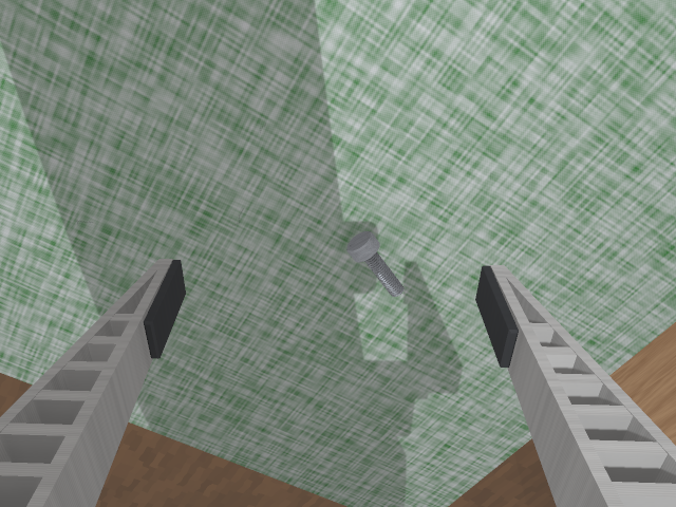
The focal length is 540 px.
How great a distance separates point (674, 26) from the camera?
27.8 cm

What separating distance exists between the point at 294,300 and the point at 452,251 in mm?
109

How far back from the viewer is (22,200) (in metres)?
0.318

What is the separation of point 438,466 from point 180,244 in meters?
0.287

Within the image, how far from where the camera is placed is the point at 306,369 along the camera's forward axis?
0.396 meters

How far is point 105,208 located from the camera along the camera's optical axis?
0.323m

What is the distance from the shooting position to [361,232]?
334mm

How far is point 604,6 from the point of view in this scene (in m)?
0.272

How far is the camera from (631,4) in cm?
27.2

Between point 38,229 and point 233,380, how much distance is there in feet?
0.562

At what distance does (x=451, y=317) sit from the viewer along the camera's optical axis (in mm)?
373

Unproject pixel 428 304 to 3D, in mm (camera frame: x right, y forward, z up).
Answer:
(61, 367, -35)

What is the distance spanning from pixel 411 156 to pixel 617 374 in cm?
62.1

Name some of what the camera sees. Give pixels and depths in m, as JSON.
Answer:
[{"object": "bolt", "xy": [368, 252], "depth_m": 0.322}]

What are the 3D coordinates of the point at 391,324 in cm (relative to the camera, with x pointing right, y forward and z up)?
(3.7, 37.5, -5.0)
